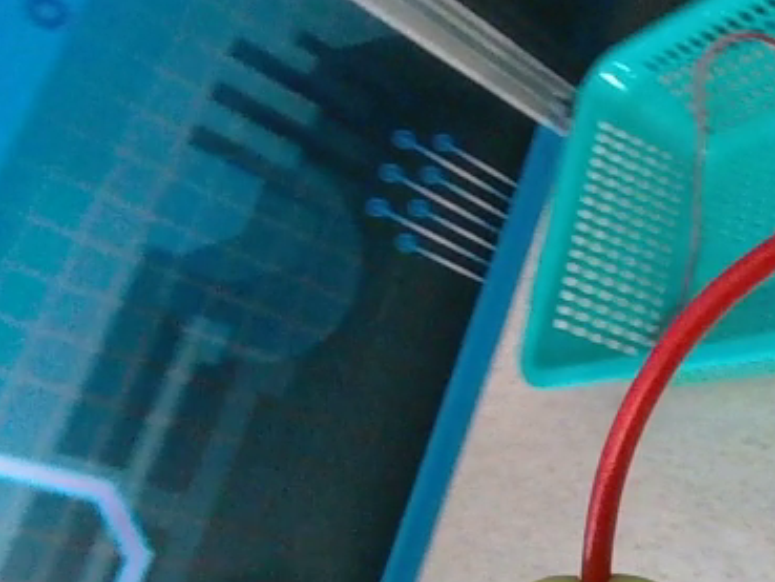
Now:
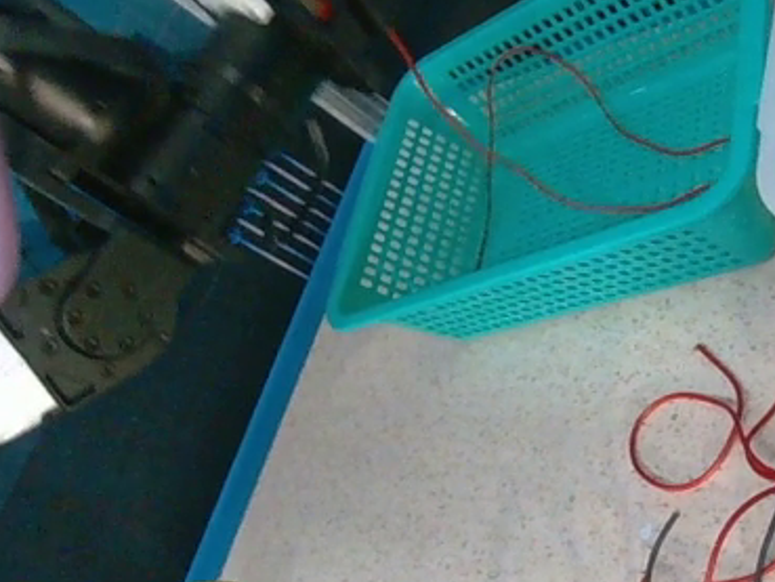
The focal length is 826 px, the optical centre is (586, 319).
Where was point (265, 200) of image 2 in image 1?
[438, 201]
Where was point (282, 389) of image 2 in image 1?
[463, 408]
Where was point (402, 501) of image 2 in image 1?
hidden
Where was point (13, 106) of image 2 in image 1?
moved
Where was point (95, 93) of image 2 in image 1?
moved
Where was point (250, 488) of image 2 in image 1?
[435, 516]
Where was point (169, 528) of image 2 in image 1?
[356, 554]
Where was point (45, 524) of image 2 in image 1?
[238, 556]
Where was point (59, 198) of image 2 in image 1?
moved
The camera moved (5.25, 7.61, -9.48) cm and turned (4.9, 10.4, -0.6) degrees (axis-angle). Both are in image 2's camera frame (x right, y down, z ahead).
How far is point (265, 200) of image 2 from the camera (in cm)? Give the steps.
Same point in image 1: (438, 201)
Lens distortion: small
With the camera's turn undone = (438, 201) rotated by (-4.9, -10.4, 0.6) degrees = (279, 266)
Parallax in y = 266 − 200 = 66 px
Pixels from centre = 266 − 319 = -53 px
Depth = (focal length × move down − pixels from centre × move ahead) ÷ parallax = (826 × 7.61 − (-53) × (-9.48)) ÷ 66 = (6285.86 − 502.44) ÷ 66 = 5783.42 ÷ 66 = 87.6 cm
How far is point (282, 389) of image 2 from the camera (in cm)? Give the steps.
Same point in image 1: (463, 408)
Lens distortion: small
With the camera's turn undone = (463, 408) rotated by (-4.9, -10.4, 0.6) degrees = (299, 484)
Parallax in y = 484 − 389 = 95 px
Pixels from centre = 484 − 319 = 165 px
Depth = (focal length × move down − pixels from centre × move ahead) ÷ parallax = (826 × 7.61 − 165 × (-9.48)) ÷ 95 = (6285.86 − (-1564.2)) ÷ 95 = 7850.06 ÷ 95 = 82.6 cm
